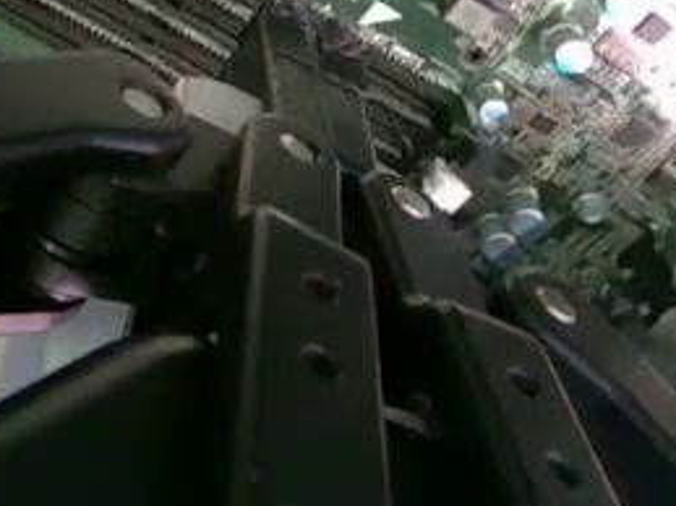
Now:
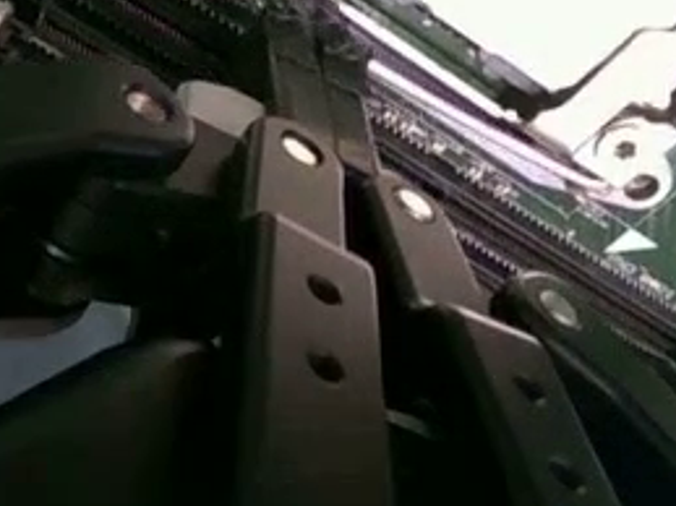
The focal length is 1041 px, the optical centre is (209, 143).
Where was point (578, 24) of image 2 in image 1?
out of view
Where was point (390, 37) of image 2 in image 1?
out of view
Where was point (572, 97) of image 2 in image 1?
out of view
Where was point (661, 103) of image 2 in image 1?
out of view
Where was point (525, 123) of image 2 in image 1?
out of view
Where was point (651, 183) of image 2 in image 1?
out of view
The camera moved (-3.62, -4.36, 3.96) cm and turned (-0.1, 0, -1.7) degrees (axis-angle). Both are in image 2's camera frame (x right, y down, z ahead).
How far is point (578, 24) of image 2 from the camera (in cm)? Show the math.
In image 1: out of view, so can't triangulate
Depth by eye ≈ 14.6 cm
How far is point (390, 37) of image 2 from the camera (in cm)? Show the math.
In image 1: out of view, so can't triangulate
Depth by eye ≈ 15.3 cm
